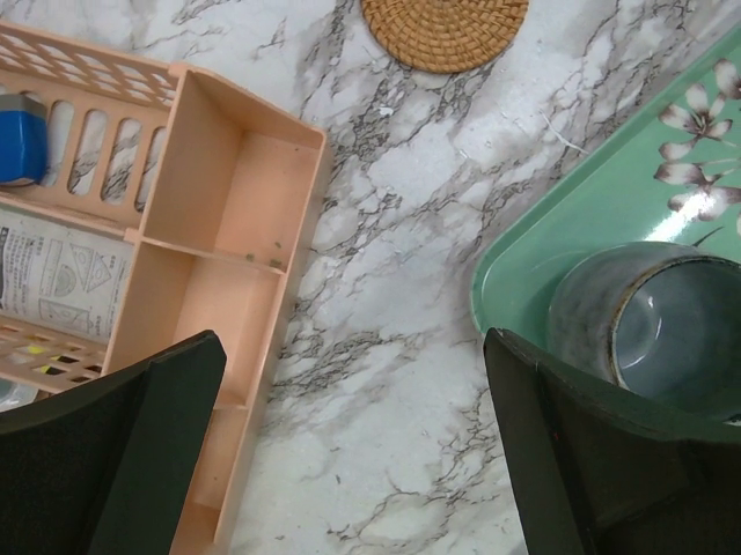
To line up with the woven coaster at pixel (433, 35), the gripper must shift right.
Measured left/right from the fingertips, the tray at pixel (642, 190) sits 177 millimeters right.
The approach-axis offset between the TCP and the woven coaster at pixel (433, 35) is 222 millimeters.
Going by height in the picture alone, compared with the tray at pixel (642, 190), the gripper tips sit lower.
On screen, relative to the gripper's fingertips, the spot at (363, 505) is lower.
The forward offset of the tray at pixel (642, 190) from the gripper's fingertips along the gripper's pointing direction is 144 millimeters.
